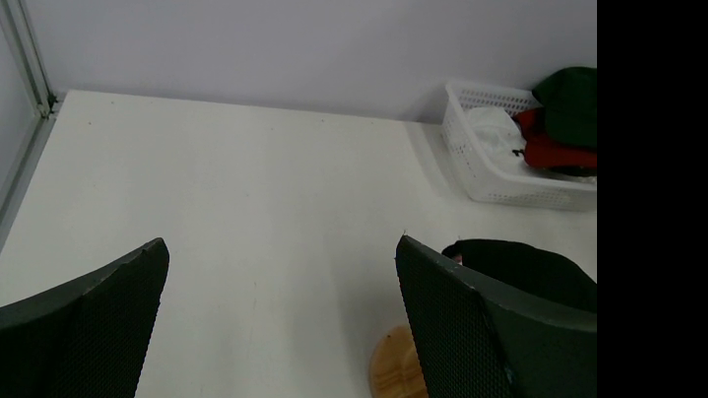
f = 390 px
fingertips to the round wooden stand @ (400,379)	374 mm.
